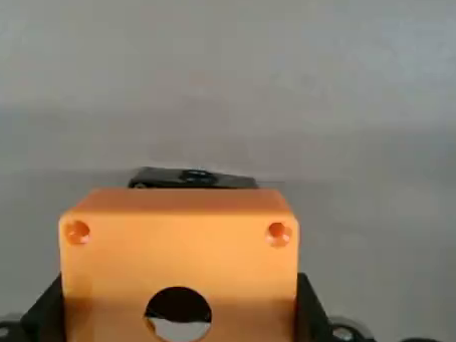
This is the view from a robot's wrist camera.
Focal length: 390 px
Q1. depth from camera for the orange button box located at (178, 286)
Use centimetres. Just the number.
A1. 12.5

